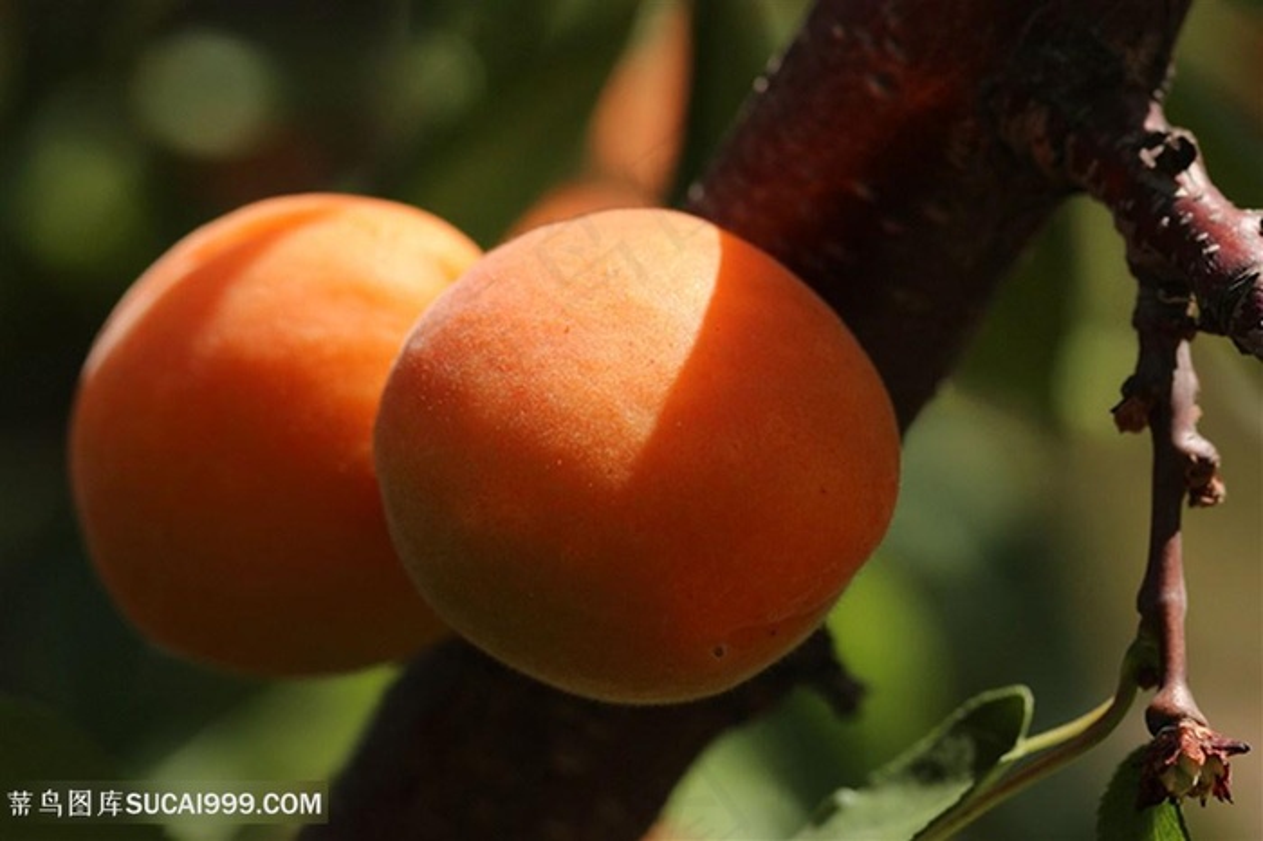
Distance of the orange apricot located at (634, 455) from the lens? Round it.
22 cm
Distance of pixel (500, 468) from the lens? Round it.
22 cm
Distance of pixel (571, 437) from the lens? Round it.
22 cm
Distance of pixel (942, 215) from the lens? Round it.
25 cm
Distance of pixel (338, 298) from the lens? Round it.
25 cm
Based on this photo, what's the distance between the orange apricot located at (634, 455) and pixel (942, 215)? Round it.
5 cm
